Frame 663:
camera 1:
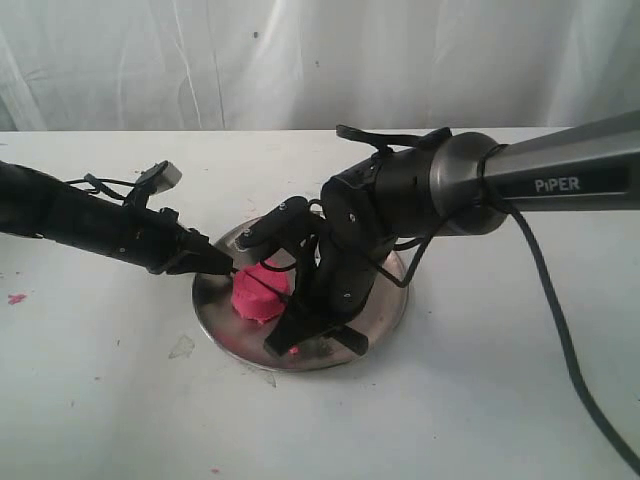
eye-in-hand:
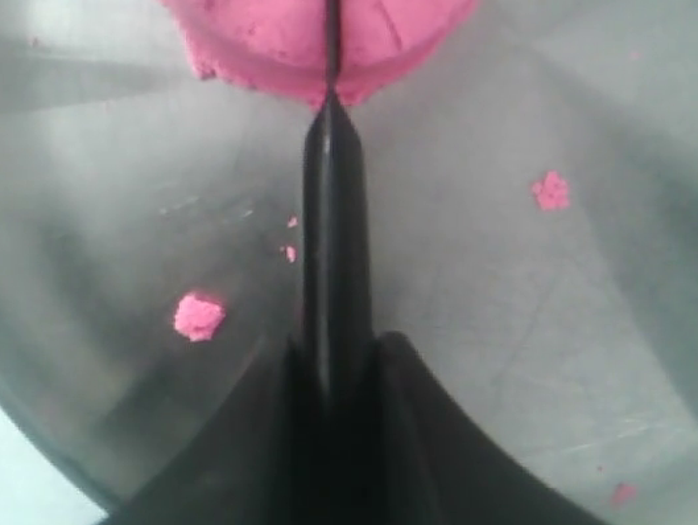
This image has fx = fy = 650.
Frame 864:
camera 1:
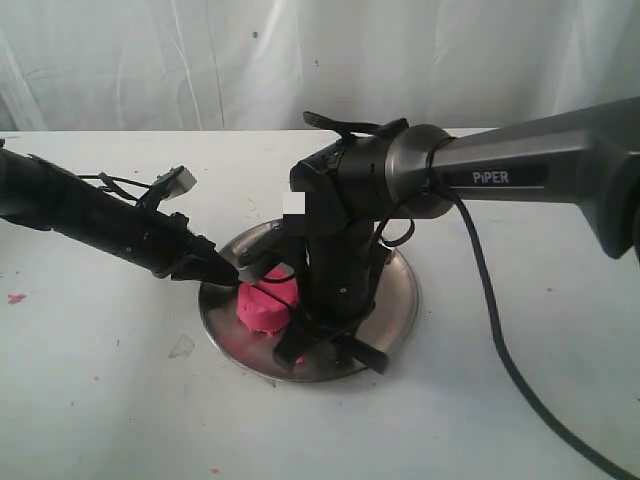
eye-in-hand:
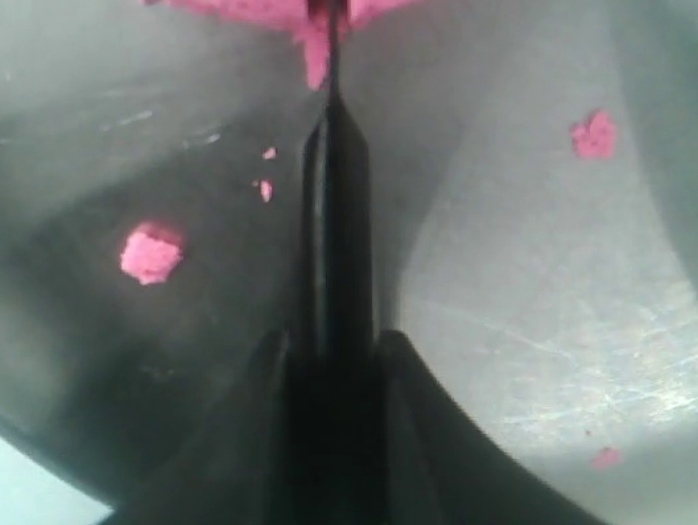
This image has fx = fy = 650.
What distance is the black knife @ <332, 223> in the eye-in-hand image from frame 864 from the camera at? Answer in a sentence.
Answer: Looking through the camera, the black knife @ <332, 223> in the eye-in-hand image from frame 864 is about 104 millimetres away.
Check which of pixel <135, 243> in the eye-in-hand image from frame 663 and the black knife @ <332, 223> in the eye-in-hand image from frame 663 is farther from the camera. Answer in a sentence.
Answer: For pixel <135, 243> in the eye-in-hand image from frame 663 versus the black knife @ <332, 223> in the eye-in-hand image from frame 663, the deeper object is pixel <135, 243> in the eye-in-hand image from frame 663.
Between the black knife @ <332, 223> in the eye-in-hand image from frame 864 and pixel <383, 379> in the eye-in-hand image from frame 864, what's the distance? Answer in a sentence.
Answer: Pixel <383, 379> in the eye-in-hand image from frame 864 lies at a distance from the black knife @ <332, 223> in the eye-in-hand image from frame 864 of about 29 millimetres.
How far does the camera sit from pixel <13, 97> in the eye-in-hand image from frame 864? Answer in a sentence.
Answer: The camera is separated from pixel <13, 97> in the eye-in-hand image from frame 864 by 100 millimetres.
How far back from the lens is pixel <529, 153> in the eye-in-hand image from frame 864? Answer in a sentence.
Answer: Looking through the camera, pixel <529, 153> in the eye-in-hand image from frame 864 is about 115 millimetres away.
